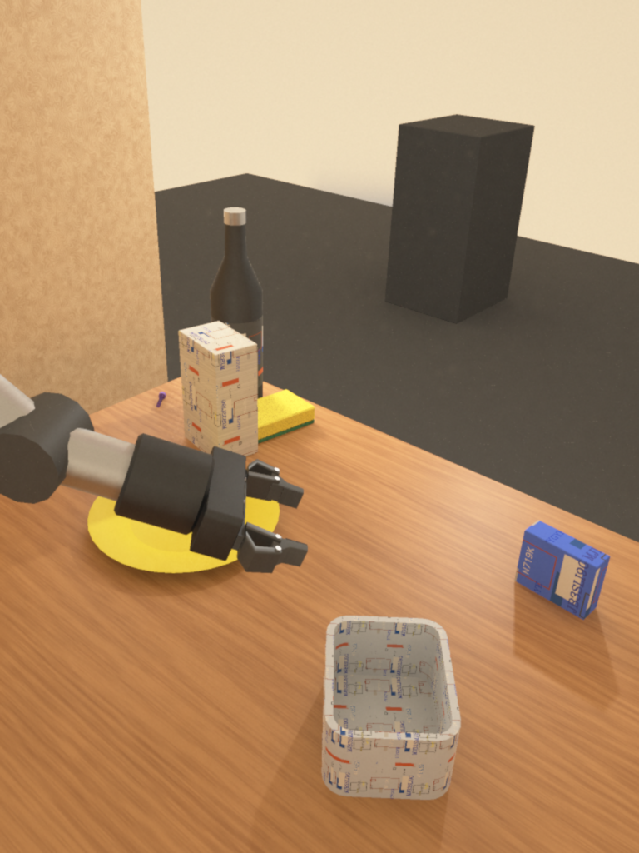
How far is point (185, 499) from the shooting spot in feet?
2.005

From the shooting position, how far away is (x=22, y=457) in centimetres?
58.2

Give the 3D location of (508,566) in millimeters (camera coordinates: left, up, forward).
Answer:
(-218, -161, 898)

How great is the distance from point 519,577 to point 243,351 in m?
0.438

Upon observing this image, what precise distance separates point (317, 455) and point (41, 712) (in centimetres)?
51.4

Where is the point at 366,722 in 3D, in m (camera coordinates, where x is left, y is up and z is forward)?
(-0.042, -0.265, 0.698)

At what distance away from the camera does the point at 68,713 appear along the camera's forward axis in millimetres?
700

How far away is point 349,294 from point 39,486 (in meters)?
3.831

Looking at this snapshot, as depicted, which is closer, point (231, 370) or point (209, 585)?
point (209, 585)

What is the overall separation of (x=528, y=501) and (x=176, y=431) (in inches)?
19.90

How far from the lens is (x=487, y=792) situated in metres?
0.645

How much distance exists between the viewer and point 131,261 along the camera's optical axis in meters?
1.327

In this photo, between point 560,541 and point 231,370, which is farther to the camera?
point 231,370

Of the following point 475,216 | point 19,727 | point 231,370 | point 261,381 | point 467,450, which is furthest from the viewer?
point 475,216

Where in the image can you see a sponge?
(282, 415)

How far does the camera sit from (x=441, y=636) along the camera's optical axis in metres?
0.699

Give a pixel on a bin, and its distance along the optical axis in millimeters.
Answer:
(391, 697), 724 millimeters

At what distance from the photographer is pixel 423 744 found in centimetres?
60.4

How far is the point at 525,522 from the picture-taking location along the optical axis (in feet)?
3.192
